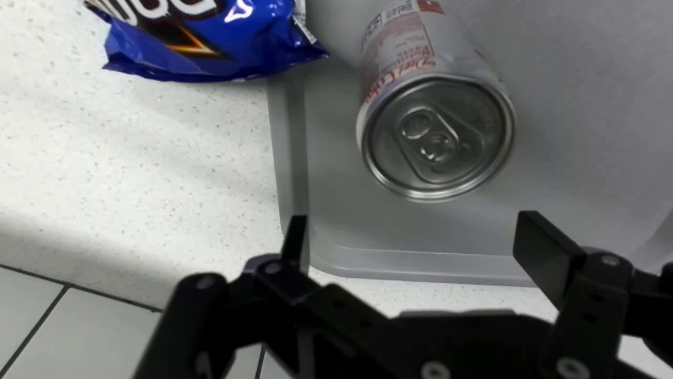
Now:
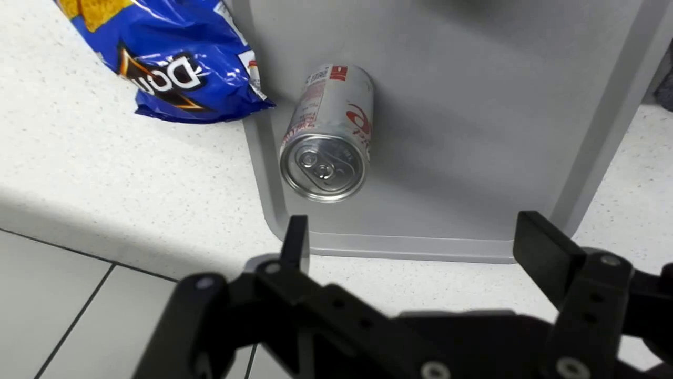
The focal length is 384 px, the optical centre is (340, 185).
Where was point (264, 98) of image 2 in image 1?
[312, 41]
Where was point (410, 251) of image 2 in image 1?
[467, 272]
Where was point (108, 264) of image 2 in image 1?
[59, 286]
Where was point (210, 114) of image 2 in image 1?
[225, 65]
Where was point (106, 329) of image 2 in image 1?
[52, 378]
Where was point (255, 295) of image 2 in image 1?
on the gripper
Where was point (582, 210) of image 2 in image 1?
out of view
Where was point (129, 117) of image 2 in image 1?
[94, 78]
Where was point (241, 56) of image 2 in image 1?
out of view
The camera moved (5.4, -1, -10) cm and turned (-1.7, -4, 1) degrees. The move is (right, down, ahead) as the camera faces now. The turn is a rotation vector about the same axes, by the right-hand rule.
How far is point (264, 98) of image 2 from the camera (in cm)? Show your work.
Match in image 1: (312, 41)
Lens distortion: small
With the camera's turn undone = (312, 41) rotated by (1.7, 4, -1) degrees = (336, 29)
Parallax in x = 336 - 264 = 72 px
Pixels from centre = 336 - 340 = -4 px
Depth = (focal length · move right - pixels from centre · move ahead) / parallax = (384 · 5.4 - (-4) · (-10)) / 72 = (2073.6 - 40) / 72 = 2033.6 / 72 = 28.2 cm
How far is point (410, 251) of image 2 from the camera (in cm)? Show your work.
Match in image 1: (467, 272)
Lens distortion: small
With the camera's turn undone = (467, 272) rotated by (1.7, 4, -1) degrees = (498, 260)
Parallax in x = 498 - 410 = 88 px
Pixels from centre = 498 - 340 = 158 px
Depth = (focal length · move right - pixels from centre · move ahead) / parallax = (384 · 5.4 - 158 · (-10)) / 88 = (2073.6 - (-1580)) / 88 = 3653.6 / 88 = 41.5 cm
